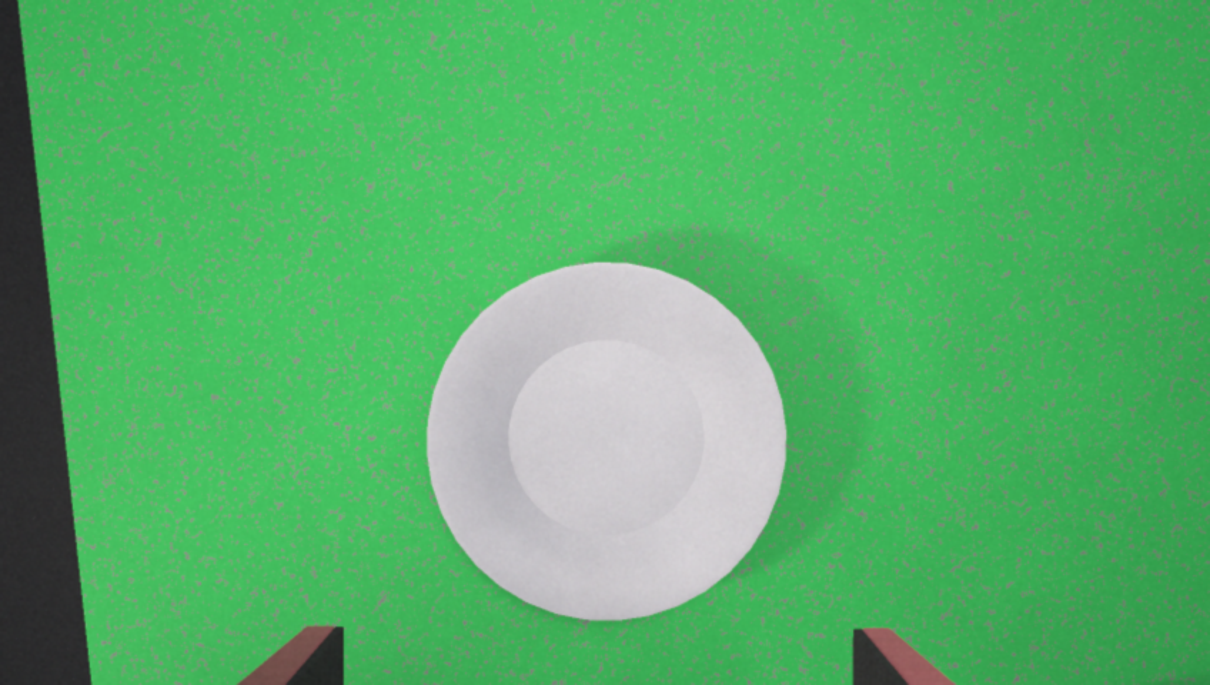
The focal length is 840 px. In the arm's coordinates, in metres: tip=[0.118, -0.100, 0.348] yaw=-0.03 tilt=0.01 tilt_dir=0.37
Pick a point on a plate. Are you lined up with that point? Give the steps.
Plate: at (607, 441)
Spot straight below the gripper: (597, 448)
Error right in the picture ≈ 0.005 m
Error up in the picture ≈ 0.003 m
Picture right, in the arm's axes = (cos(yaw), sin(yaw)) = (cos(-0.03), sin(-0.03)) = (1.000, -0.030)
Picture up, in the arm's axes = (-sin(yaw), cos(yaw)) = (0.030, 1.000)
Move = error right * picture right + error up * picture up = 0.005 * (1.000, -0.030) + 0.003 * (0.030, 1.000) = (0.005, 0.003) m
Target = tip + move = (0.118, -0.100) + (0.005, 0.003) = (0.123, -0.097) m
Length of the move = sqrt(0.005^2 + 0.003^2) = 0.006 m
Lined up (within 0.02 m)? 0.006 < 0.02, so yes
